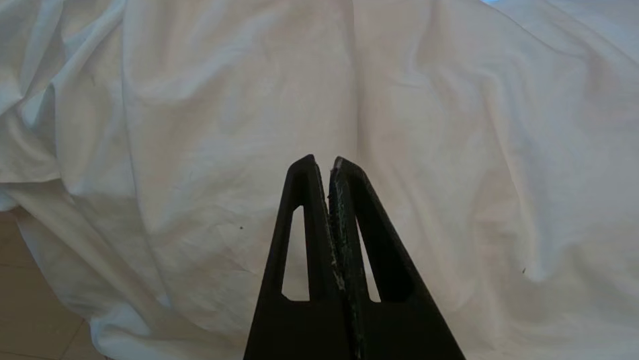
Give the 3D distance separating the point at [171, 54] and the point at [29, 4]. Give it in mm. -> Roughly 113 mm.
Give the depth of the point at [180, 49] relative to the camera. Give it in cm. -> Roughly 25.9 cm.
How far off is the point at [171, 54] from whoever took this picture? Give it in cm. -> Roughly 25.7 cm.
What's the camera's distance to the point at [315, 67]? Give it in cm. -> Roughly 28.6 cm.
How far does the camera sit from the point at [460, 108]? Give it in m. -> Roughly 0.334 m.
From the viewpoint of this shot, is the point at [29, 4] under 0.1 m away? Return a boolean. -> False
